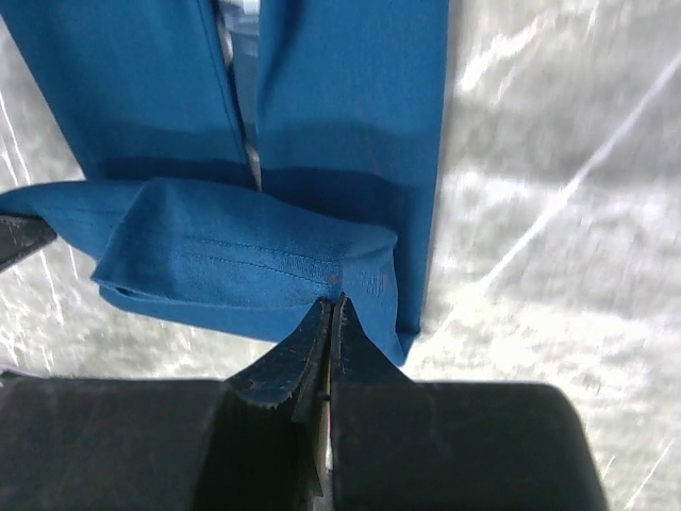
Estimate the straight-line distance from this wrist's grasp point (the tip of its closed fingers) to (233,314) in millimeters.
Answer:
130

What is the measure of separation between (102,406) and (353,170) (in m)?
0.169

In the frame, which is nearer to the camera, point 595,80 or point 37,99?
point 595,80

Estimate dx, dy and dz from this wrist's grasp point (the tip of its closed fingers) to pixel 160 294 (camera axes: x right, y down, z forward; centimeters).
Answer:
(-6.9, -0.2, 1.5)

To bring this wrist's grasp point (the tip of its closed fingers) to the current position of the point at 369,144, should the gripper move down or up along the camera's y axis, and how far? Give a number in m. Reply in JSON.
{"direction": "up", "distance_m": 0.066}

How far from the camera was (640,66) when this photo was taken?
0.141 metres

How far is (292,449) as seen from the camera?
55 millimetres

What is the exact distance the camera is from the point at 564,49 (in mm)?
144

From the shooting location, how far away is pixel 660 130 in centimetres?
15.0

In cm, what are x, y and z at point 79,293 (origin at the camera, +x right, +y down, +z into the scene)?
(-22.4, 3.3, 34.5)

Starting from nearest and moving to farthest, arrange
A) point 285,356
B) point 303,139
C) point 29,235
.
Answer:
point 285,356
point 303,139
point 29,235

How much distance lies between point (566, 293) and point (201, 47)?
0.202m

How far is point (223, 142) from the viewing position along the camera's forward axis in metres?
0.206

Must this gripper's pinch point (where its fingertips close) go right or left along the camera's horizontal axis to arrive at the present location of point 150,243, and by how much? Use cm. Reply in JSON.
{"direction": "left", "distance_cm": 7.4}

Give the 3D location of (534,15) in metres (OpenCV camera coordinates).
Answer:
(0.063, -0.081, 0.141)

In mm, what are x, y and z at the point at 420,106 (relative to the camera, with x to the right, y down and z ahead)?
(29, -58, 167)

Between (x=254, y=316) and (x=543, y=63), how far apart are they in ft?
0.645

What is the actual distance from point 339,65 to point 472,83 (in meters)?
0.053

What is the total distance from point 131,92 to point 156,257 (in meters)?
0.094

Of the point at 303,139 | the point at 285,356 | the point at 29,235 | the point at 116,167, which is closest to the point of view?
the point at 285,356

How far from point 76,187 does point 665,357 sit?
303mm

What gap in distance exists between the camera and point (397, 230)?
0.205 metres

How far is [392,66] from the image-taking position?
162mm

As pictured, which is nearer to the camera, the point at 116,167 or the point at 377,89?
the point at 377,89

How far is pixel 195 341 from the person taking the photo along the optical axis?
1.092 feet

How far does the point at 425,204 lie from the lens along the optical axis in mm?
193

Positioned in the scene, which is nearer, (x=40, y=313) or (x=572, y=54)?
(x=572, y=54)
